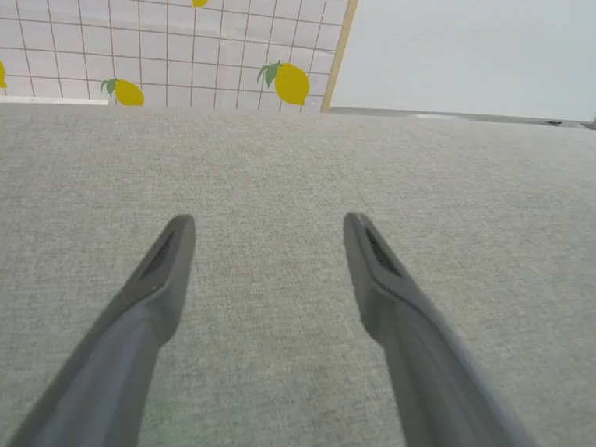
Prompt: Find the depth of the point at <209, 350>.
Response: The camera is 132 mm from the point at <209, 350>.

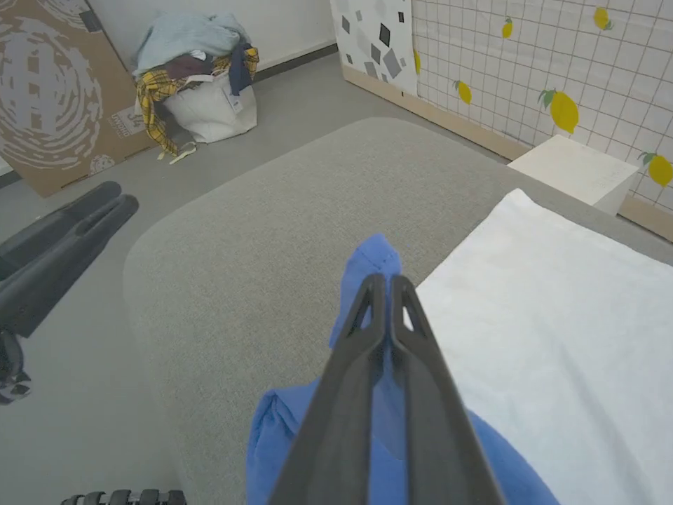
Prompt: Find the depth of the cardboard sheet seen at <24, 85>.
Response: The camera is 1296 mm from the cardboard sheet seen at <24, 85>.

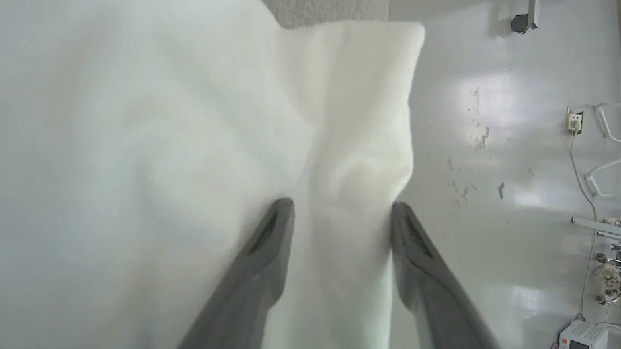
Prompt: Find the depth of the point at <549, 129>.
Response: The camera is 1309 mm from the point at <549, 129>.

